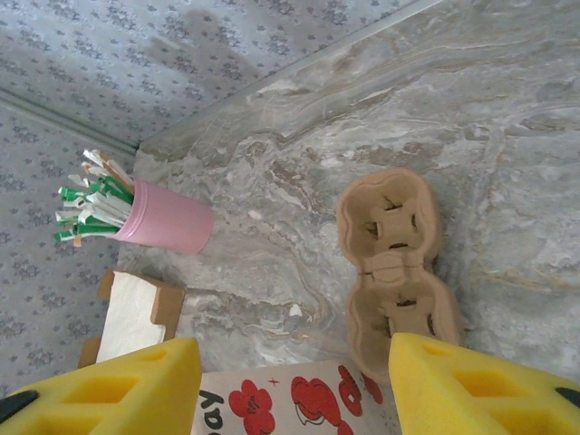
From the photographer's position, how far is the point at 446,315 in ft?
1.023

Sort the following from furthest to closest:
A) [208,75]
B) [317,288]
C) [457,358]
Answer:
[208,75] > [317,288] > [457,358]

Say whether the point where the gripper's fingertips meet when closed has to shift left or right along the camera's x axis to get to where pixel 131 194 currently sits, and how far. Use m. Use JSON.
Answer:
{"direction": "left", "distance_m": 0.244}

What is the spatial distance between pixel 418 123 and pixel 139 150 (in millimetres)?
726

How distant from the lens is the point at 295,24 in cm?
57.5

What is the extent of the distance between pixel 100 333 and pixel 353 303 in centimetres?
72.0

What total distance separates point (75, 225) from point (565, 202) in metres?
0.581

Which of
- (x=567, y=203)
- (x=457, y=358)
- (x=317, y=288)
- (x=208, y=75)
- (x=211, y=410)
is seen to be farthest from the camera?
(x=208, y=75)

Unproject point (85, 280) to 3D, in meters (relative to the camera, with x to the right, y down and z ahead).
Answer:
(-0.484, 0.147, 0.826)

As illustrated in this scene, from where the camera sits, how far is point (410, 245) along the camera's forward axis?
1.280ft

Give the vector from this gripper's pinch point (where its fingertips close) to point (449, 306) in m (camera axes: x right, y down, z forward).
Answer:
(0.140, 0.044, 0.220)

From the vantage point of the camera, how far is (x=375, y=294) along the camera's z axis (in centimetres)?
38.0

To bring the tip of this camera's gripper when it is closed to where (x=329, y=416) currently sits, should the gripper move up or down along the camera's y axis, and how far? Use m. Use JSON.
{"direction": "down", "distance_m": 0.134}

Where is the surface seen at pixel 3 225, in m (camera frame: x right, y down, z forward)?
(-0.590, 0.015, 0.717)

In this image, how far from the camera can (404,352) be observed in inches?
3.23

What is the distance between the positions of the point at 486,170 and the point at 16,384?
903mm

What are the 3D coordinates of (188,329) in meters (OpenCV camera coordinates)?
(-0.181, 0.196, 0.620)

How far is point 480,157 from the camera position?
39.9cm

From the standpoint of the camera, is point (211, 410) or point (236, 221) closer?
point (211, 410)

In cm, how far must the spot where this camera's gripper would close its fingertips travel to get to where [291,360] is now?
41.6

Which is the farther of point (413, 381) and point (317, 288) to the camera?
point (317, 288)

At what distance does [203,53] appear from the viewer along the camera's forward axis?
2.111 ft

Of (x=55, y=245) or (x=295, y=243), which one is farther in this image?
(x=55, y=245)

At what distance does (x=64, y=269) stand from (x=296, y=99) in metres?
0.642

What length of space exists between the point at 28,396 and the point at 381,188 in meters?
0.365

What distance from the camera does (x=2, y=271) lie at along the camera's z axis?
0.703m

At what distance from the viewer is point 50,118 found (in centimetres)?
81.0
